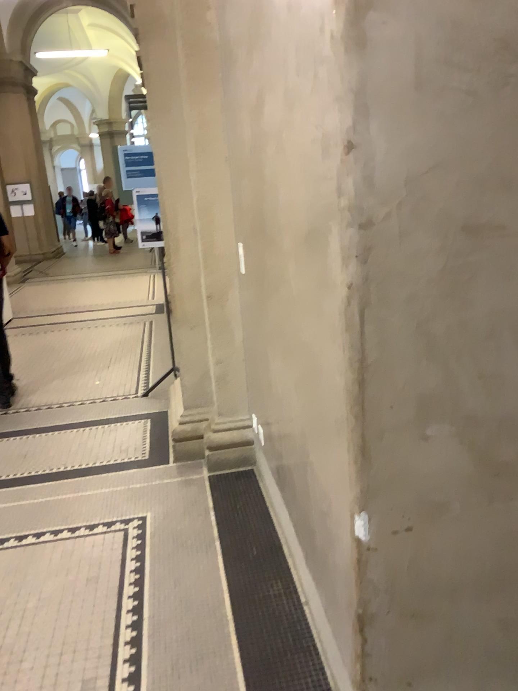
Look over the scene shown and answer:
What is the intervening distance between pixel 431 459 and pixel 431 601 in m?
0.38

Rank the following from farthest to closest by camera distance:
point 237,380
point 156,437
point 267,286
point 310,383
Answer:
1. point 156,437
2. point 237,380
3. point 267,286
4. point 310,383

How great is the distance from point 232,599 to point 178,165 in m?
2.05

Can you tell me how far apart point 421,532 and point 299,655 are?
2.75 ft

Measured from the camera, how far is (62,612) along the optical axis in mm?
2164

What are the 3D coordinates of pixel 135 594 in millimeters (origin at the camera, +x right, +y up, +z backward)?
(-487, -974, -2232)

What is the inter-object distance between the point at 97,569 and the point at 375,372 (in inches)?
68.2

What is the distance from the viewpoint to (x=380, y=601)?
138cm

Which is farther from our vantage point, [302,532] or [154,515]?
[154,515]

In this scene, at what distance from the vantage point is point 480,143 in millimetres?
1076

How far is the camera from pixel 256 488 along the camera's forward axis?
290cm

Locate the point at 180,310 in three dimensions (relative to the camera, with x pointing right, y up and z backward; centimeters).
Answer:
(-44, 18, -320)

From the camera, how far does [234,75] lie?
225 centimetres

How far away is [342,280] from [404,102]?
36 centimetres

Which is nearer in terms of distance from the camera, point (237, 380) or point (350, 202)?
point (350, 202)

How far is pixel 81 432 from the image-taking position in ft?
12.5

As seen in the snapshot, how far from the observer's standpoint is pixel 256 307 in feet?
7.91

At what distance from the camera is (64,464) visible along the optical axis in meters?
3.36

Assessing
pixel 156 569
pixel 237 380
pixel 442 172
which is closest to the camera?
pixel 442 172

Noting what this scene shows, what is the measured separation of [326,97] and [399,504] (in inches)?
35.4

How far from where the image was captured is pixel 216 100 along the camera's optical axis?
2.72 metres

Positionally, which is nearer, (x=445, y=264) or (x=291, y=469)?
(x=445, y=264)

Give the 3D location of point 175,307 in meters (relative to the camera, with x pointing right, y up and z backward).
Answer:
(-0.48, 0.20, -3.23)
